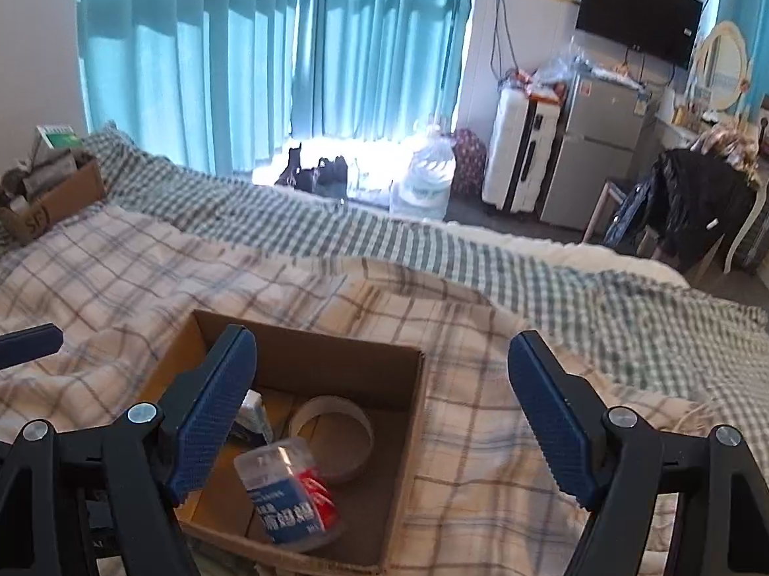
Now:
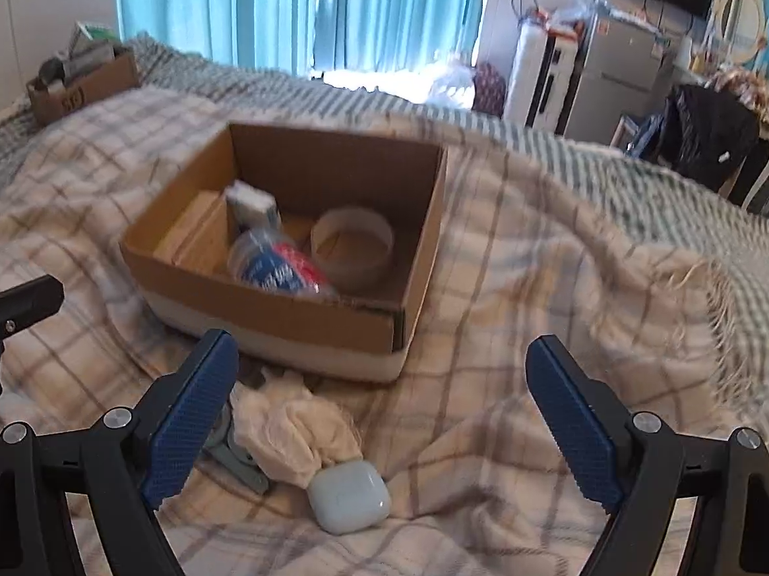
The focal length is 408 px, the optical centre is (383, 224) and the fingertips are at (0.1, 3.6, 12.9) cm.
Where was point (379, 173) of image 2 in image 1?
[357, 371]
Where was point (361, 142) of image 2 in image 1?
[339, 342]
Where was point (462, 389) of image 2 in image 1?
out of view
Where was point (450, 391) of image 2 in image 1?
out of view
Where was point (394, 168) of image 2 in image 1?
[374, 368]
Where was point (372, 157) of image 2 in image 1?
[348, 359]
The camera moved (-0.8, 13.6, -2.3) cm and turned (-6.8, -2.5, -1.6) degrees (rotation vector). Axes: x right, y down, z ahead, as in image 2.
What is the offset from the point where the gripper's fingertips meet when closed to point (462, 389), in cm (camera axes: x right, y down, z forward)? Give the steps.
Same point in image 1: out of view, so can't triangulate
Estimated depth ≈ 27.8 cm
Right of the camera ≈ 5.8 cm
Down from the camera ≈ 12.2 cm
From the fingertips = (right, down, depth) − fingertips = (5.8, 12.2, 27.8) − (0.1, 3.6, 12.9) = (5.7, 8.6, 14.9) cm
Between the fingers? no
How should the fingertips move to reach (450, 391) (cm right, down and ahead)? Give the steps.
Same point in image 1: out of view, so can't triangulate
Estimated depth ≈ 27.9 cm
Right of the camera ≈ 4.9 cm
Down from the camera ≈ 12.3 cm
From the fingertips = (right, down, depth) − fingertips = (4.9, 12.3, 27.9) − (0.1, 3.6, 12.9) = (4.8, 8.7, 15.0) cm
Between the fingers? no
